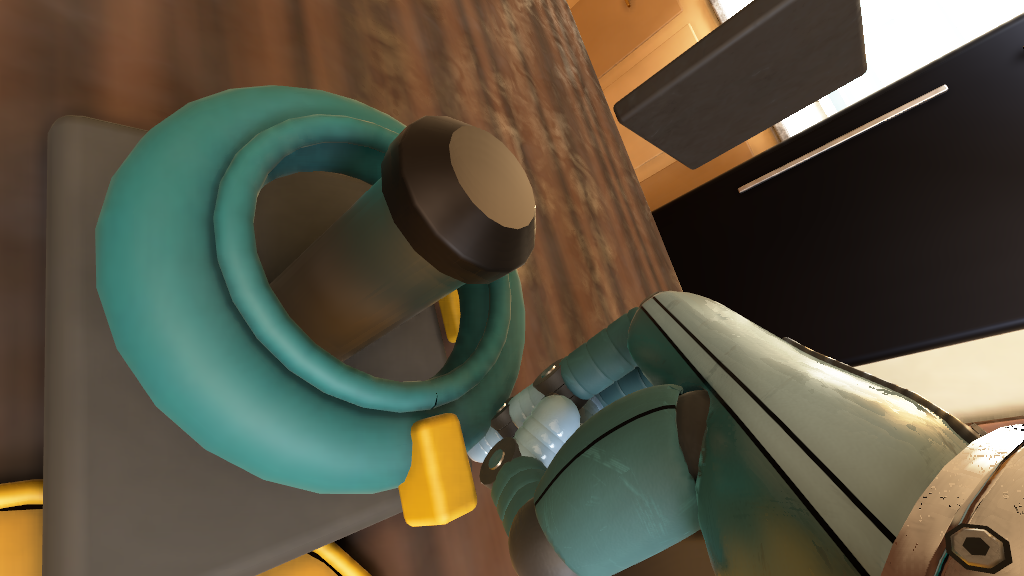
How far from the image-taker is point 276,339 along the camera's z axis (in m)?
0.09

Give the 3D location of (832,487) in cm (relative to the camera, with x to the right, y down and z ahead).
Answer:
(3.8, 2.4, 5.2)

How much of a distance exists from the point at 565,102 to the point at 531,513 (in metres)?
0.50

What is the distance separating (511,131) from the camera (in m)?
0.39

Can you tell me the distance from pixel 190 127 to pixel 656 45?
2.36 metres

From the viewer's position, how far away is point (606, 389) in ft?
0.46

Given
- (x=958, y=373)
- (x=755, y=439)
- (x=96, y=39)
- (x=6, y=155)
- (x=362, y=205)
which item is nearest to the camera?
(x=755, y=439)

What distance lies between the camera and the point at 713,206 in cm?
170.1

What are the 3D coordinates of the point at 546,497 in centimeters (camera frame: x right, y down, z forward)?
(0.7, 4.0, 8.3)

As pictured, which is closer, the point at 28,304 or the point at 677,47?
the point at 28,304

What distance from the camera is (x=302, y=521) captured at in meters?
0.14

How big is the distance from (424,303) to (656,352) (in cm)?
6.4

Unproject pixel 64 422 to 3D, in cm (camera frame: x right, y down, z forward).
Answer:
(-12.0, 3.6, 11.5)

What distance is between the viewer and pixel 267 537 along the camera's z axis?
0.14 metres

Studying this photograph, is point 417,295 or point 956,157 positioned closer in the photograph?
point 417,295

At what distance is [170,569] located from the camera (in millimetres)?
118

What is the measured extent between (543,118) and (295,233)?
1.089 ft

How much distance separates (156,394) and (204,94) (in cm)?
16.8

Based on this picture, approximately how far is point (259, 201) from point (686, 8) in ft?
7.67

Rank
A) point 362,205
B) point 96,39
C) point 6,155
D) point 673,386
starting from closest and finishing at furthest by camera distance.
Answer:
point 673,386
point 362,205
point 6,155
point 96,39

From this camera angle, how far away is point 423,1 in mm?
365

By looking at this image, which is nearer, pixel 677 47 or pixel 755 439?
pixel 755 439

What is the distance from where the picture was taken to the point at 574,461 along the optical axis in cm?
8.1
